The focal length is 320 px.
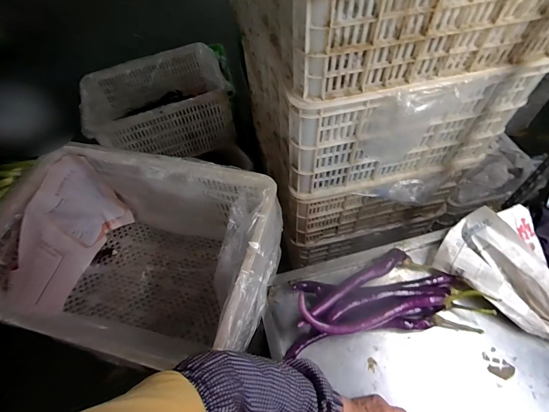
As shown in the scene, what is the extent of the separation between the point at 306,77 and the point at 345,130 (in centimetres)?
17.6

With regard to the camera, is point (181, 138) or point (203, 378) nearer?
point (203, 378)

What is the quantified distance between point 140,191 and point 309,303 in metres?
0.593

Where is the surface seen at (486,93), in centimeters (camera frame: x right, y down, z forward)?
(48.5, -25.9, 73.5)

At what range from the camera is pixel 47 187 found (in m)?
0.812

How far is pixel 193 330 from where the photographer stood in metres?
0.839

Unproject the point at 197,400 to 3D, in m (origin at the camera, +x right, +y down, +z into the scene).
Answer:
(-0.075, 0.190, 0.311)

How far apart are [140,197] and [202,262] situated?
0.273 metres

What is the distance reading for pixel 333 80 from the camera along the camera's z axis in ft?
2.026

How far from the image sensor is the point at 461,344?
24.28 inches

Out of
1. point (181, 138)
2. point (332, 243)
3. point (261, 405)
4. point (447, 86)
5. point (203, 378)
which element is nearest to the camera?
point (203, 378)

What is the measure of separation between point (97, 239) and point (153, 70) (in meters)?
1.060

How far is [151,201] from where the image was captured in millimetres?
964

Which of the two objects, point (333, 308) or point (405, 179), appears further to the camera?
point (405, 179)

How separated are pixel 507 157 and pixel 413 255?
3.392 feet

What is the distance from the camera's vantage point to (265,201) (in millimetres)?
673

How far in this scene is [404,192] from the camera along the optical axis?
897 mm

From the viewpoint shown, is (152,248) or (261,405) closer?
(261,405)

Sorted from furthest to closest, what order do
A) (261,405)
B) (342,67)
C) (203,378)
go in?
(342,67) → (261,405) → (203,378)

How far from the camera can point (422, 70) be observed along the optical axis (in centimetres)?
64.6

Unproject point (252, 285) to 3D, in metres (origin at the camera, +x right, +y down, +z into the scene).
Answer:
(-0.041, 0.146, 0.588)

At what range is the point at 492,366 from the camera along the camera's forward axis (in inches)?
23.33

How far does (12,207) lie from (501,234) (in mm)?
1047
